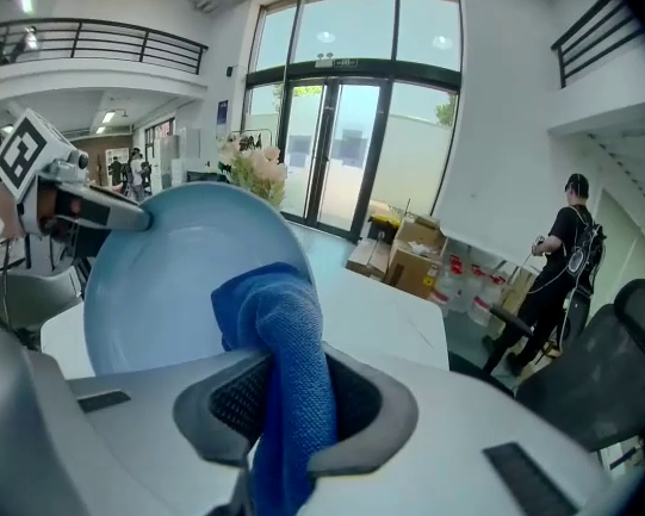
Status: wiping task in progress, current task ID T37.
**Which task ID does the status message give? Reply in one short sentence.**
The current task ID is T37.

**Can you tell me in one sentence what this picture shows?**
A gripper holds a blue cloth beside a light blue plate over a white table, in a bright room with glass doors, cardboard boxes and a person in black standing to the right.

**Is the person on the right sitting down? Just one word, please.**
No

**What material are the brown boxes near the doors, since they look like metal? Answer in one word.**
Cardboard

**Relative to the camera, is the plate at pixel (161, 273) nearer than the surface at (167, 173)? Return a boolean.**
True

